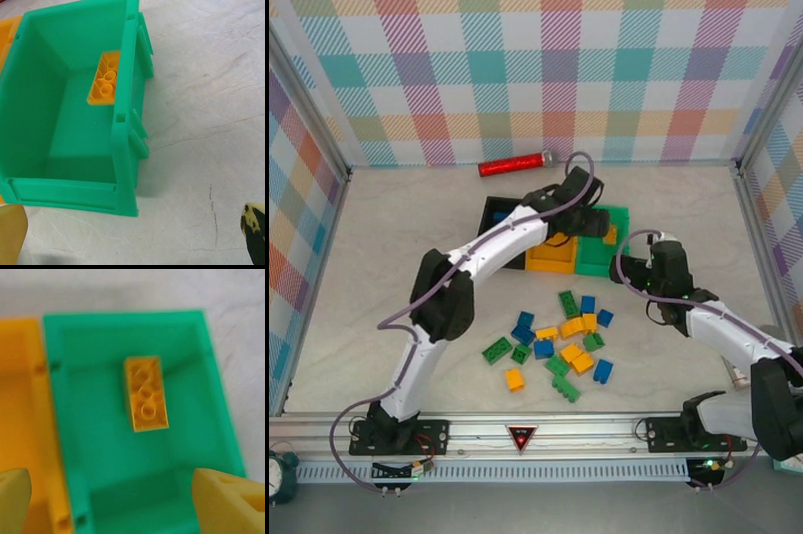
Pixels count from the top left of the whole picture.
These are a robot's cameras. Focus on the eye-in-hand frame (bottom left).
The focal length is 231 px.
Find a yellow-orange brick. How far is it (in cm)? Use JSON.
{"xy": [146, 393], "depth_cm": 20.6}
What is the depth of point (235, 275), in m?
0.294
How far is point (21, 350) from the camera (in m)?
0.157
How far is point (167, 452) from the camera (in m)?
0.226
